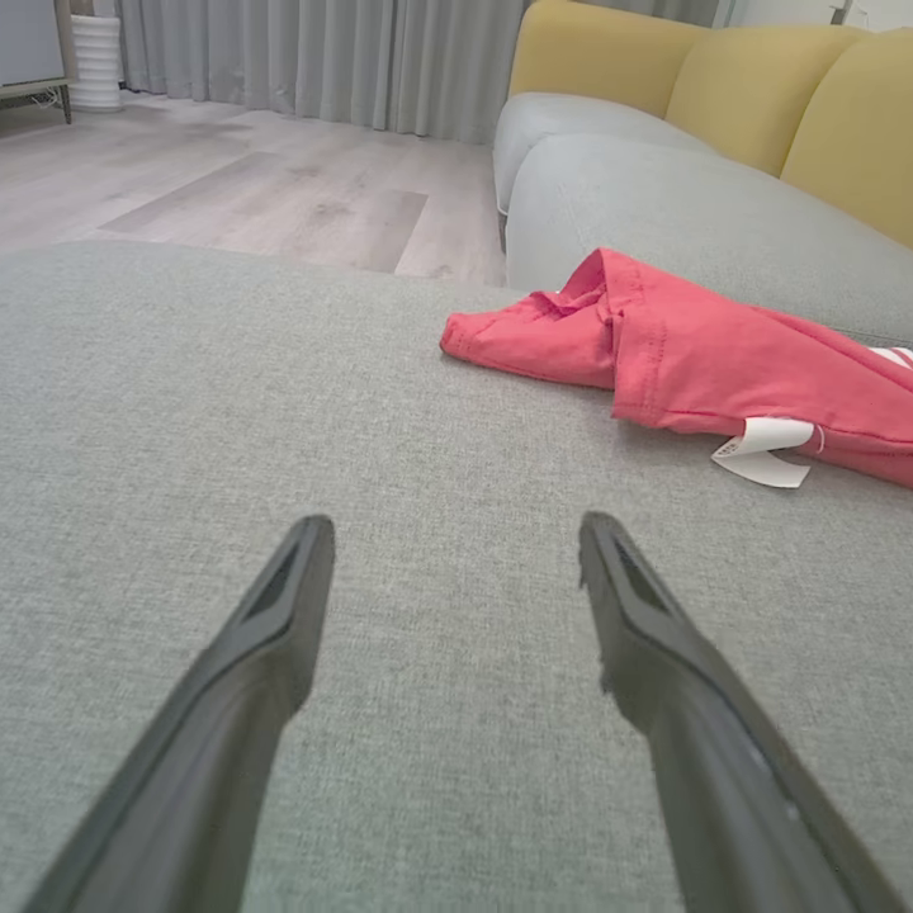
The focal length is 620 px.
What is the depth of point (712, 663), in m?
0.075
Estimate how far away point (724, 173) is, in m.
1.121
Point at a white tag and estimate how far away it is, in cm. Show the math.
Location: (742, 454)
Edges: (757, 483), (767, 417)
Apparent span = √((767 − 757)² + (483 − 417)²) = 67 px
Real span ≈ 2.7 cm
Depth = focal length × real span ÷ apparent span = 620 × 2.7 ÷ 67 = 25.0 cm
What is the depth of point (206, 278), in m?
0.361
